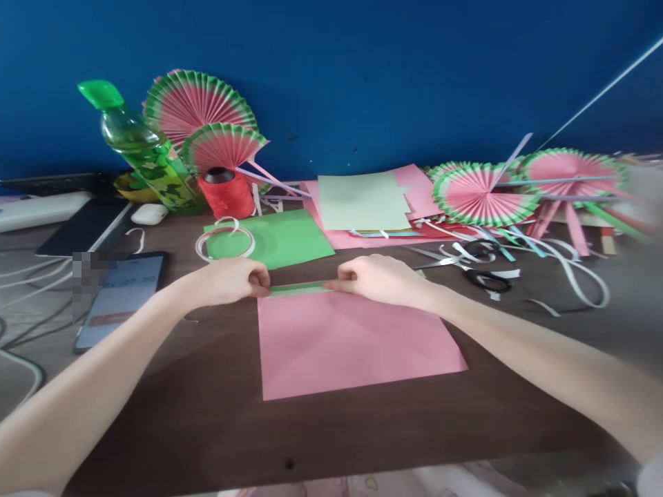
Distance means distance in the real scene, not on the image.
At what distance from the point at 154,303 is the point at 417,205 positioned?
0.391m

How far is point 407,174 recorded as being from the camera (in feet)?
1.392

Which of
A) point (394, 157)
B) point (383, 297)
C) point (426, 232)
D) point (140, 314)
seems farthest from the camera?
point (394, 157)

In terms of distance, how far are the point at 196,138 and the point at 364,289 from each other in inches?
13.49

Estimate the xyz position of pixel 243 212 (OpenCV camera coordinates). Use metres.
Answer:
(-0.142, -0.078, 0.343)

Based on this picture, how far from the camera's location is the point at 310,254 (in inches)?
12.54

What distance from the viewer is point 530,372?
0.219m

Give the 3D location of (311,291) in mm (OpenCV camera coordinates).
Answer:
(-27, 73, 280)

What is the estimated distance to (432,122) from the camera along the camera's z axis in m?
0.430

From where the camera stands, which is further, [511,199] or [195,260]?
[511,199]

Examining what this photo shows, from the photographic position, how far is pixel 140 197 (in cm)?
32.8

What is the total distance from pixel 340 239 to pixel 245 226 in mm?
156

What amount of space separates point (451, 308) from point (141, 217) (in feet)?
1.458

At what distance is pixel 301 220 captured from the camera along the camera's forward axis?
359 mm

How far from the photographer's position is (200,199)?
341mm

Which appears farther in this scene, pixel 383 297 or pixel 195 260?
pixel 195 260

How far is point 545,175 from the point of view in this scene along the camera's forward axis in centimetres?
39.7

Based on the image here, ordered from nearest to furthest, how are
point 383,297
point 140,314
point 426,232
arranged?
point 140,314, point 383,297, point 426,232

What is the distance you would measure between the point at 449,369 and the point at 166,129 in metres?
0.515

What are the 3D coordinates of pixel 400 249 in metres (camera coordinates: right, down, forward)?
(0.099, 0.002, 0.337)

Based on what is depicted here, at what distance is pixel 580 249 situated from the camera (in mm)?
363

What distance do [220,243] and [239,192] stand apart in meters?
0.103

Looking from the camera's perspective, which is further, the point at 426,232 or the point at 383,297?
the point at 426,232
